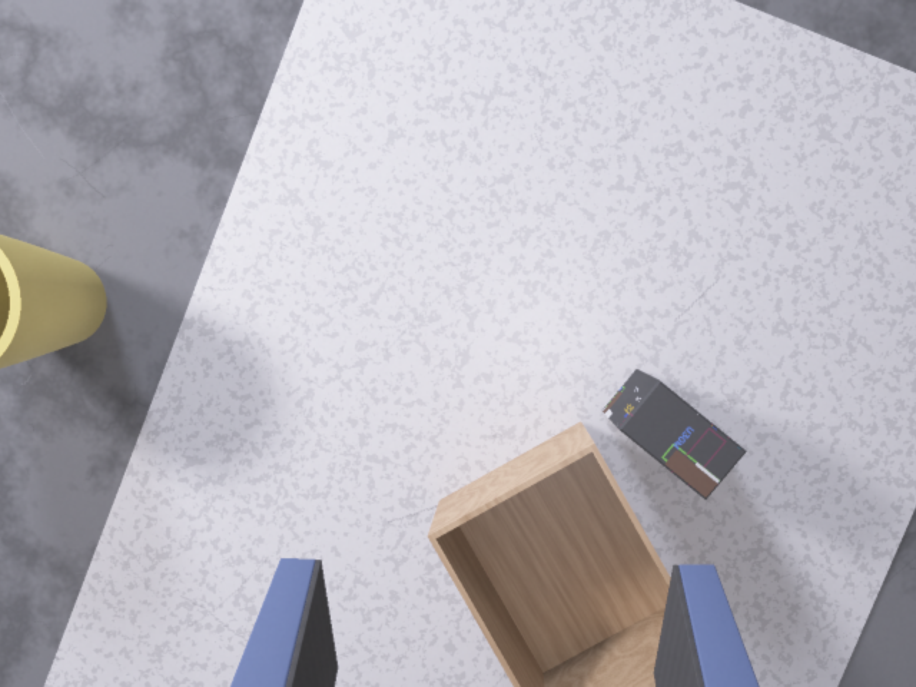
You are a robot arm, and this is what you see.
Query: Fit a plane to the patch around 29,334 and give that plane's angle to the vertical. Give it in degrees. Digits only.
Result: 5
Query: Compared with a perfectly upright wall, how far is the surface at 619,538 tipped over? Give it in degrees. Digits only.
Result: 90
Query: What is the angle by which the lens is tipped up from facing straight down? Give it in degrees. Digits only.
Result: 4
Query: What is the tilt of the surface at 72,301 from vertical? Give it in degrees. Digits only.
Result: 6
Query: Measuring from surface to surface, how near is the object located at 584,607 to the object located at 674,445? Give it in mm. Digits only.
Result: 9
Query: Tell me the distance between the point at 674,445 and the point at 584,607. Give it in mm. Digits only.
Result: 92
